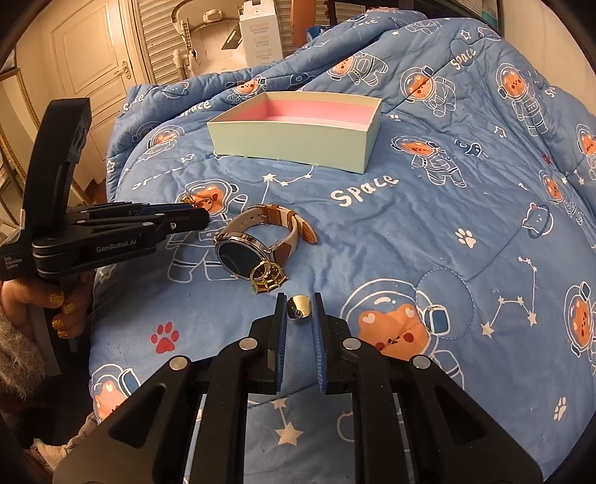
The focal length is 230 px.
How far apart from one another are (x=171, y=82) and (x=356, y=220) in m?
1.613

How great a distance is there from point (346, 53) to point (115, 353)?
1.888ft

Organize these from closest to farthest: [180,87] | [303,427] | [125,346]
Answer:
[303,427] < [125,346] < [180,87]

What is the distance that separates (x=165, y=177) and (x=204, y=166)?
5.5cm

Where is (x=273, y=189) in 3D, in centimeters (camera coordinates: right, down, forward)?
(-2.2, -4.8, 21.4)

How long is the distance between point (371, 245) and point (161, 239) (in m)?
0.147

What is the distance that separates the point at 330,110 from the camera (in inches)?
12.50

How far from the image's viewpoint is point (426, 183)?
20.5cm

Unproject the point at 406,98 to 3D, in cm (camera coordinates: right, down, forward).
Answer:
(19.0, -24.9, 31.1)

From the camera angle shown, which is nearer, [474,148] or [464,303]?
[464,303]

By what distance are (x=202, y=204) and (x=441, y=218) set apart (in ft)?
0.732

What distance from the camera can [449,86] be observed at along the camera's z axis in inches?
10.16

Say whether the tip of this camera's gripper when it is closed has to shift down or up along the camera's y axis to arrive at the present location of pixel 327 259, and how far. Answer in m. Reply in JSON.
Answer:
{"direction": "up", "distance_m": 0.023}

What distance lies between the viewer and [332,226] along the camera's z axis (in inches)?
6.98

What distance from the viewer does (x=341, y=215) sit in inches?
7.27

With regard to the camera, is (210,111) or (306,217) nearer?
(306,217)

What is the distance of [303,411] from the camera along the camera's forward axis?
0.312ft

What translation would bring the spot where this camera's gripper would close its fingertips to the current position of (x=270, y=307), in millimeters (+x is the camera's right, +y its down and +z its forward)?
(-18, 6, 10)

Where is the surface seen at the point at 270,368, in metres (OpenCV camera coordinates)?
(-0.009, 0.045, 0.071)

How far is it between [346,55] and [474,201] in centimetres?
39.7

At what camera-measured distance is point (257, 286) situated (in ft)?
0.482

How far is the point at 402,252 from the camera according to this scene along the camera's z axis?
0.157 meters

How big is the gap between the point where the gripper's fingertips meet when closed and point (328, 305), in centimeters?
2.0

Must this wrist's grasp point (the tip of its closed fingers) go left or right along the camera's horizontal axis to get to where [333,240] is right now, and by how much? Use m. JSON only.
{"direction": "right", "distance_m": 0.025}

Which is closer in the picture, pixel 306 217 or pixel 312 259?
pixel 312 259

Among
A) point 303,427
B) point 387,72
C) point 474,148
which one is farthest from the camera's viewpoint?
point 387,72

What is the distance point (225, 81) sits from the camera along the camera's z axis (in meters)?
0.378
